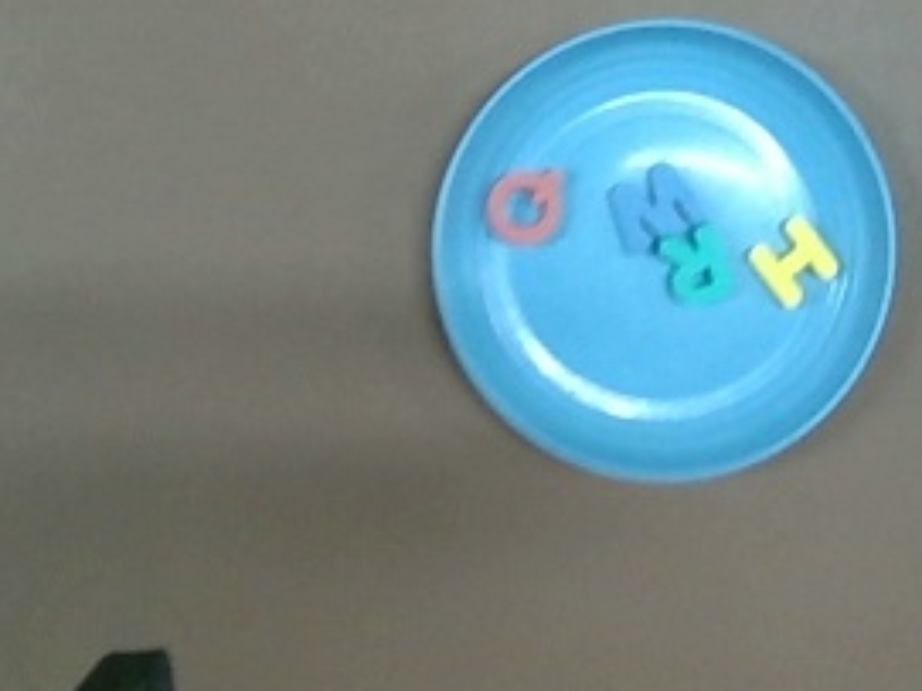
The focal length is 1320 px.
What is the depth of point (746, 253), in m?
0.58
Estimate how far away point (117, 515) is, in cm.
58.0
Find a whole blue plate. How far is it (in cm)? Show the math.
Pixel: (665, 382)
Endpoints: (430, 251), (896, 251)
Span in pixels = 896 − 430 = 466 px
Real span ≈ 20.0 cm
Depth = focal length × real span ÷ span in pixels = 1320 × 20.0 ÷ 466 = 56.7 cm
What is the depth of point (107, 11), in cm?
57.9
